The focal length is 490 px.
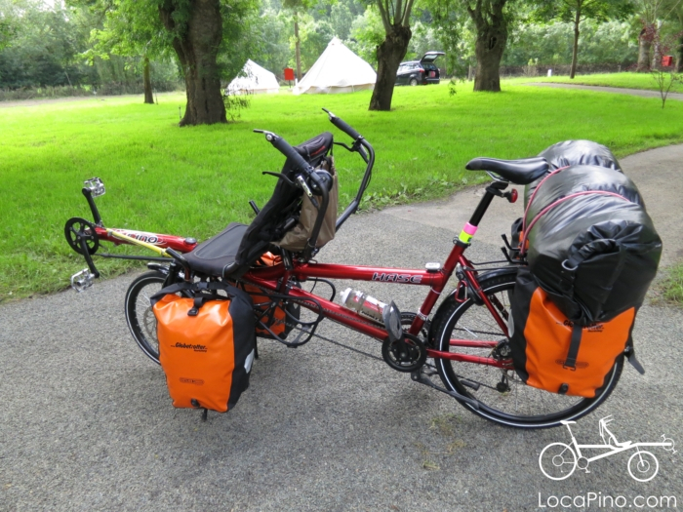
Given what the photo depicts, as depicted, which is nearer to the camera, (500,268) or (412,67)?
(500,268)

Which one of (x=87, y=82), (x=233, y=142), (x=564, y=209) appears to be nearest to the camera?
(x=564, y=209)

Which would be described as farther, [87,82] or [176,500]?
[87,82]

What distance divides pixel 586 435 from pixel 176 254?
2.45 metres

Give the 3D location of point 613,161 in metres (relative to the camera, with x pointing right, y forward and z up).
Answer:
(1.46, 2.64, 0.51)

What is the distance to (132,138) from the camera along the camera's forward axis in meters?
12.4

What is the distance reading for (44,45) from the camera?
1758 inches

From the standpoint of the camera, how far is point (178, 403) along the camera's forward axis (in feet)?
8.56

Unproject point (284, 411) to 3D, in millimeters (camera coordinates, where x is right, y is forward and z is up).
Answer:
(-341, 2936, -928)

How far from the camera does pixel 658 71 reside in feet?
50.6

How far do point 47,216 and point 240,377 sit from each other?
4951 mm

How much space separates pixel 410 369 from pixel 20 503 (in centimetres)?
205

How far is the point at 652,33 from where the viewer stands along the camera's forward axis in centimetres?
1281

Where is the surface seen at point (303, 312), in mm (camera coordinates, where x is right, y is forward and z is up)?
(-263, 3441, -397)

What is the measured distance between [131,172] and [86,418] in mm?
6546

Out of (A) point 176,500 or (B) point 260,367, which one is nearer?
(A) point 176,500

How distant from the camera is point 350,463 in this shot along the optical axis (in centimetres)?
253

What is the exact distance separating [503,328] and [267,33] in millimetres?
58428

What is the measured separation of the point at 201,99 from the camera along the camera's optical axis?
46.4 feet

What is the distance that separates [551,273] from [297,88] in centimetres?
3039

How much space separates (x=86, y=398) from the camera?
3.08m

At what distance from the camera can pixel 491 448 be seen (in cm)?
261

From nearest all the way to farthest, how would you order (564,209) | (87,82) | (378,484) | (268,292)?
(564,209), (378,484), (268,292), (87,82)
